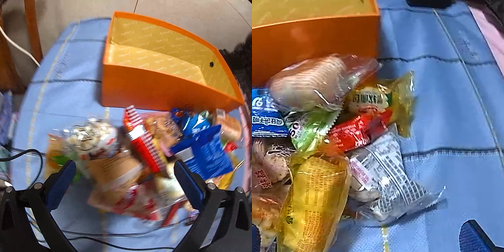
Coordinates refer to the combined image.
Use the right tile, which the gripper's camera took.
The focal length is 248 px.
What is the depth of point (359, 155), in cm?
22.2
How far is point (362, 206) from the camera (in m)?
0.222
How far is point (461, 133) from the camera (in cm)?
28.8
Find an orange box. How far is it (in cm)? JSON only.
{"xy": [264, 48], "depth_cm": 23.3}
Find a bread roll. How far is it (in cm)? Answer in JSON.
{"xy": [312, 80], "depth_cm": 18.1}
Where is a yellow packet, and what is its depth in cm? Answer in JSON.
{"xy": [312, 205], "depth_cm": 16.7}
